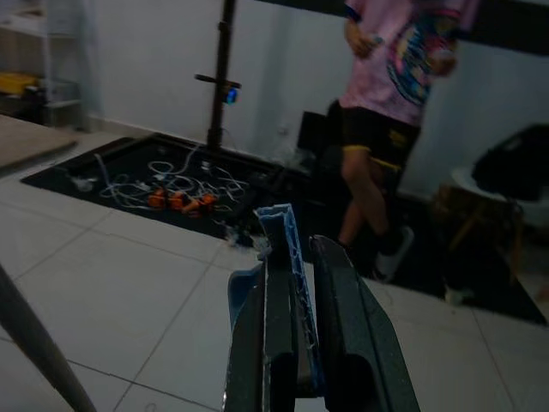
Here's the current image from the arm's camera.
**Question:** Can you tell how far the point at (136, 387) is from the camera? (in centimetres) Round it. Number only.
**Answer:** 95

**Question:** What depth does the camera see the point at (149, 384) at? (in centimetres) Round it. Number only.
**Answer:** 96

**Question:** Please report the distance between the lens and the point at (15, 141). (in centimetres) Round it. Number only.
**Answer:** 46

